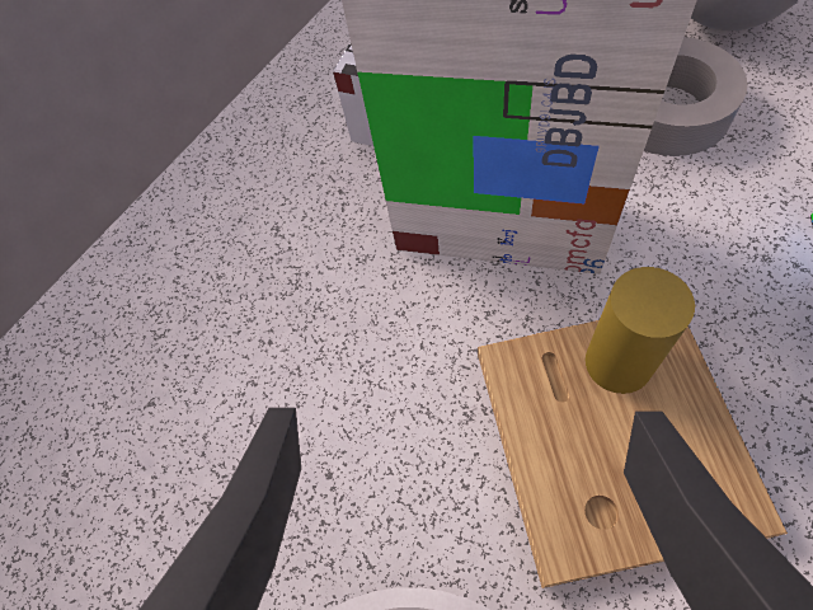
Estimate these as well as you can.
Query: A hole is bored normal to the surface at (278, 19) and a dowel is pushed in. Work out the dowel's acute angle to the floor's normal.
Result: 90 deg
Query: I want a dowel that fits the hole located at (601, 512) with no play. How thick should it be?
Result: 1.1 cm
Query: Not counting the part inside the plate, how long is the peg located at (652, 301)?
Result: 4.9 cm
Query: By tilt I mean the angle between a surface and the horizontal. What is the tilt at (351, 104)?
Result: 90 deg
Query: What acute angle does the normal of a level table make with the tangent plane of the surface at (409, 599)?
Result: 90 deg
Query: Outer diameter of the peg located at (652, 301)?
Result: 2.4 cm
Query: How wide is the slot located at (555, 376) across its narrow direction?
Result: 0.6 cm
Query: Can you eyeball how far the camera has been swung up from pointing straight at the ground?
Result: 29 deg
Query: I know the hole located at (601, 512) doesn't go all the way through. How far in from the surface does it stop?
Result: 0.4 cm
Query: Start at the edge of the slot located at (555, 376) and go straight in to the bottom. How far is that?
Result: 0.3 cm
